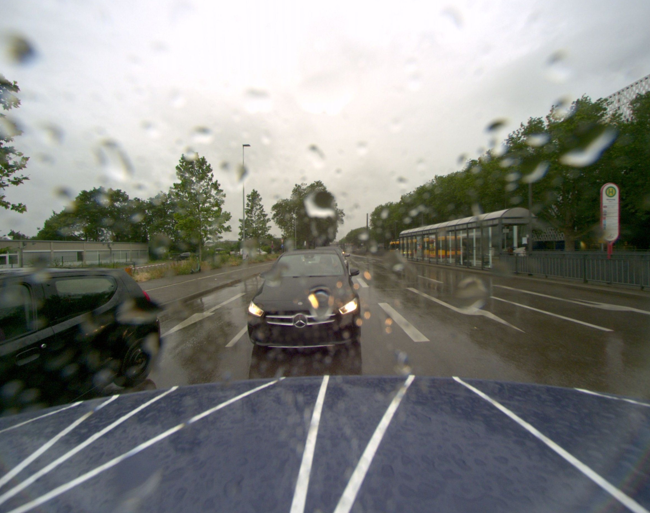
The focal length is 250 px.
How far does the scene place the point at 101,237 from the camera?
220 ft

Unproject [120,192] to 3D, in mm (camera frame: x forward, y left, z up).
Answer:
(59963, 48526, 15270)

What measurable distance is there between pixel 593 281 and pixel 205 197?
22.3m

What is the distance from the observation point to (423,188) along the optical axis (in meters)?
58.6

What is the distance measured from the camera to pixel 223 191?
19042 mm

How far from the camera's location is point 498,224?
1212 cm

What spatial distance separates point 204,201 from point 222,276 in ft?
24.2

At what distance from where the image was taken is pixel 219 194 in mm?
18988

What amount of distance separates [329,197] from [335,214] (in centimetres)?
464

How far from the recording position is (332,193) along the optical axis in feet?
204

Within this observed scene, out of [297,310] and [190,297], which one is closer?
[297,310]

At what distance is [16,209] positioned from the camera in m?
7.97

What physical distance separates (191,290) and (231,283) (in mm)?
2298

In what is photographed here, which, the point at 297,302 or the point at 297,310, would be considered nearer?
the point at 297,310

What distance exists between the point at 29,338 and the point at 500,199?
5212 centimetres

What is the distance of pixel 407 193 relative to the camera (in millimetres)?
67425

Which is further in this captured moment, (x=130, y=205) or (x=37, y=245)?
(x=130, y=205)

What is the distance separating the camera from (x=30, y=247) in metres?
33.6

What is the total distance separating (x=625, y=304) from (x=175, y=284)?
15.5 meters

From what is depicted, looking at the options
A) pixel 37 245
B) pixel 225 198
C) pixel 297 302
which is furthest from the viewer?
pixel 37 245

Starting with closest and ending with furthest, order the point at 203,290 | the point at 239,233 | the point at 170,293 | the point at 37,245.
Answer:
the point at 170,293
the point at 203,290
the point at 239,233
the point at 37,245

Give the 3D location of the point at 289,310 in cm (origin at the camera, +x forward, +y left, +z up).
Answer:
(348, 48, -74)

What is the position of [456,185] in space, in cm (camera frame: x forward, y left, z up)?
(5061, -2672, 1443)
